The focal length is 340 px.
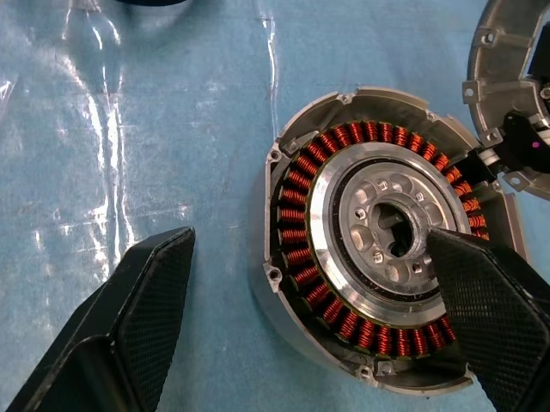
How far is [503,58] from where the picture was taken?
11.2 centimetres

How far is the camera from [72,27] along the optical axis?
125 millimetres

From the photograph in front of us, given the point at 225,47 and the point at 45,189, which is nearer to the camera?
the point at 45,189

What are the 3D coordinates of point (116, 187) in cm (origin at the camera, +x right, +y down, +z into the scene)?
(-5.1, -0.6, 11.3)

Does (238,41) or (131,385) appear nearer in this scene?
(131,385)

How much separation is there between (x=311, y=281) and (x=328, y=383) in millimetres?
46

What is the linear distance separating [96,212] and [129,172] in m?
0.02

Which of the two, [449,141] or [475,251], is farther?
[449,141]

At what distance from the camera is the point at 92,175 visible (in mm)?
112

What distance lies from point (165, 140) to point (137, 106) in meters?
0.02

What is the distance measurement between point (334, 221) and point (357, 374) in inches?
1.68

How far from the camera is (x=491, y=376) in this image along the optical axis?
7.1 cm

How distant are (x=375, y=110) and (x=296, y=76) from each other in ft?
0.14

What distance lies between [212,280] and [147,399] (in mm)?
49

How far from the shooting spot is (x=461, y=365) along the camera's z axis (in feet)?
0.33

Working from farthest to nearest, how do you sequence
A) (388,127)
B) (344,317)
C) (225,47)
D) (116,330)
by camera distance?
(225,47) → (388,127) → (344,317) → (116,330)

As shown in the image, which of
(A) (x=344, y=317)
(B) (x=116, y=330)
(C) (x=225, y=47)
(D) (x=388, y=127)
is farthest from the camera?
(C) (x=225, y=47)

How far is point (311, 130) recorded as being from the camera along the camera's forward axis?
0.12 metres

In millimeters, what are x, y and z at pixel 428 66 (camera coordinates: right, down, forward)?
(85, -75, 178)

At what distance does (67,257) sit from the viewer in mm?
102

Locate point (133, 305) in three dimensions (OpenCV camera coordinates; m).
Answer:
(-0.025, 0.018, 0.062)

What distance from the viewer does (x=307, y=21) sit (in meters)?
0.16

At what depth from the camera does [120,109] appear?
122 mm
